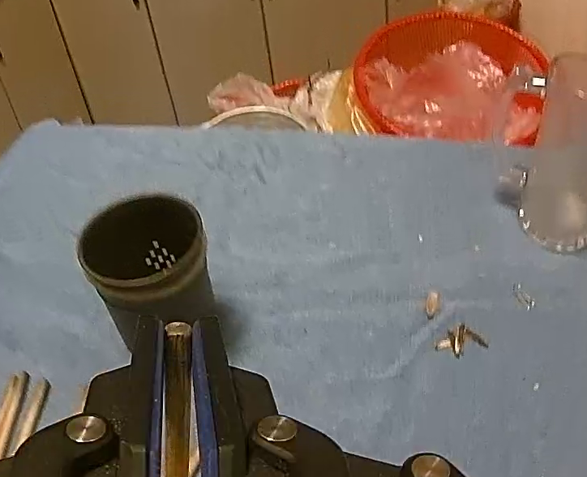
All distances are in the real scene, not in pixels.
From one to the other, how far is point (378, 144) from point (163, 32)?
1209mm

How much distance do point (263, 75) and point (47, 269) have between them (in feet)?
4.140

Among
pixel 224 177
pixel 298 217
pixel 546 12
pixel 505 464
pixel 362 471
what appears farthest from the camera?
pixel 546 12

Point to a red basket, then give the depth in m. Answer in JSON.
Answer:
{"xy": [447, 87], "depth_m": 0.671}

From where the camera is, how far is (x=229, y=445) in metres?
0.075

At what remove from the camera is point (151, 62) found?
61.58 inches

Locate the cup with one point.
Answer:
(152, 269)

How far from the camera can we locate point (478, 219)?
44.0 centimetres

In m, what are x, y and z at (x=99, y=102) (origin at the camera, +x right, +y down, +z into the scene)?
(-0.718, -0.512, 1.718)

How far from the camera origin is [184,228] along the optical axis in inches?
12.84

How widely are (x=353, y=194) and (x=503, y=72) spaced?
49.6 cm

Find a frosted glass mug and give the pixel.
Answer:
[577,160]

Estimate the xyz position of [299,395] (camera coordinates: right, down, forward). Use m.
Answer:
(0.008, 0.107, 0.332)

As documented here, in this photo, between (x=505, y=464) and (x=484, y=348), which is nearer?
(x=505, y=464)

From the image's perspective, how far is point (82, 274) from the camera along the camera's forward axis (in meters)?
0.412

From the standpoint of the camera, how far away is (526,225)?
432 mm

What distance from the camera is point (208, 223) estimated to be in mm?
452

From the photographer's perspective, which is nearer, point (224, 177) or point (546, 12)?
point (224, 177)

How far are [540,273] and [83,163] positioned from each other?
1.601ft

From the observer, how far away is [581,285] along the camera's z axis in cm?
38.1
